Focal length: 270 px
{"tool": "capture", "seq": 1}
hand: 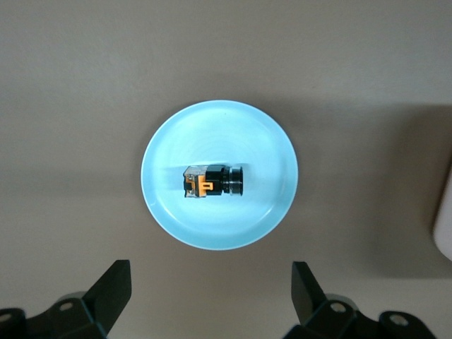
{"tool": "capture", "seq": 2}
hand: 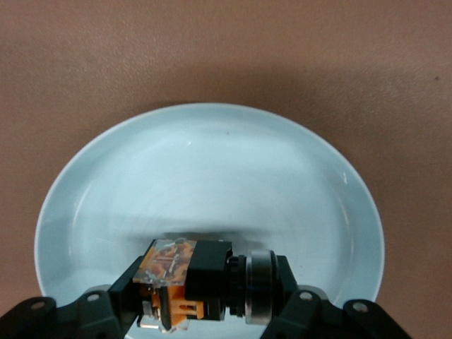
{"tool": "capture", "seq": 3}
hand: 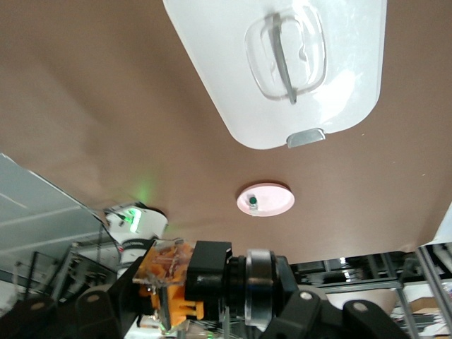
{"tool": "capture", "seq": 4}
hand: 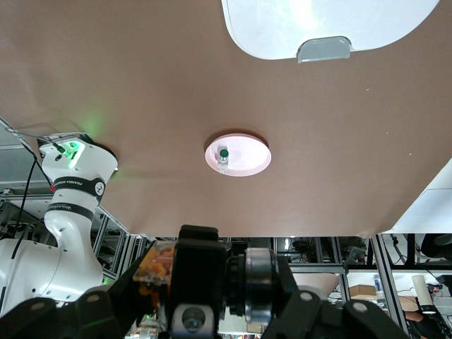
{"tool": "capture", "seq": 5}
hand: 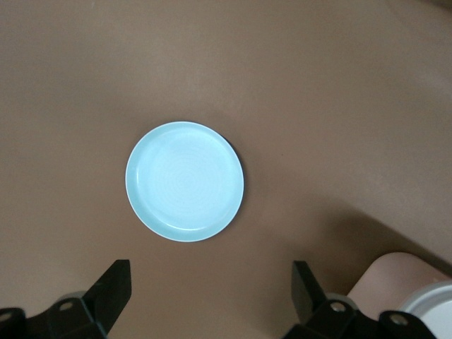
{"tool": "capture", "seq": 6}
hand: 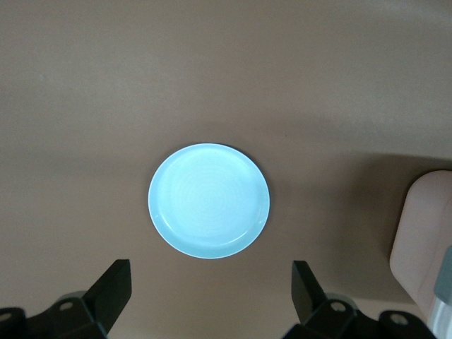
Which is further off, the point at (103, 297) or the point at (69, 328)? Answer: the point at (103, 297)
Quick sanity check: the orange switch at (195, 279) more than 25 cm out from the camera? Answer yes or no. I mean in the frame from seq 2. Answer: no
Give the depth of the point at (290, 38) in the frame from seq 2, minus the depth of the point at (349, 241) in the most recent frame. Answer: -32.2 cm
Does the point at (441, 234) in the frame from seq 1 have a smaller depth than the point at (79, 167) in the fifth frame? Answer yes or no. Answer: yes
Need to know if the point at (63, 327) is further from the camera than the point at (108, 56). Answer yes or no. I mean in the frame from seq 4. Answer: no
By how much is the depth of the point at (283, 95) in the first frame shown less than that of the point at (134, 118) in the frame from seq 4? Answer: 35.3 cm
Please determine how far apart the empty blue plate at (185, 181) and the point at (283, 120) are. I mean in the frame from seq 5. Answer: 17.7 cm
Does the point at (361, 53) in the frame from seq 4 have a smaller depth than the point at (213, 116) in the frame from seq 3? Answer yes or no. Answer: yes
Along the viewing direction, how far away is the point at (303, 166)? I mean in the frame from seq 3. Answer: 77.1 cm
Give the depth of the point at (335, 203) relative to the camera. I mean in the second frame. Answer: 15.0 cm
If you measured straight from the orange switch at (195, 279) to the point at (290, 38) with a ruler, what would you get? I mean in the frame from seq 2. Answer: 12.1 cm
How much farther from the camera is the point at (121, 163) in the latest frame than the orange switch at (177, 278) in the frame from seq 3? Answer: 30.7 cm
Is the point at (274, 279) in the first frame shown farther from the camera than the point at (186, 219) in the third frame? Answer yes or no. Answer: no
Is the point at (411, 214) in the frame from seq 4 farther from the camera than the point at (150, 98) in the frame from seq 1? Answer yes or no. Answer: yes
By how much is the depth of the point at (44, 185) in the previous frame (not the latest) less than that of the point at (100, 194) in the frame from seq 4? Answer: 28.0 cm
